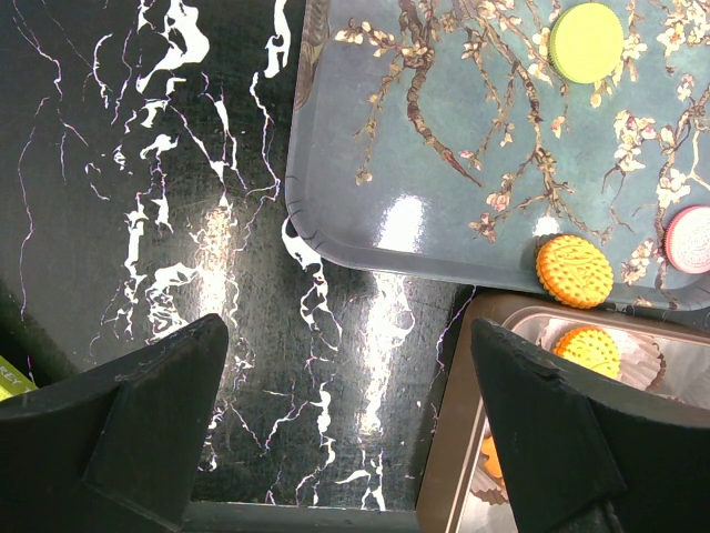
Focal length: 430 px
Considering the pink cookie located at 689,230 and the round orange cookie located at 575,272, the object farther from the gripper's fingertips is the pink cookie.
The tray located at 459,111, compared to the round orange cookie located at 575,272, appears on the left side in the image.
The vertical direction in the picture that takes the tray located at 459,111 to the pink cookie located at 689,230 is down.
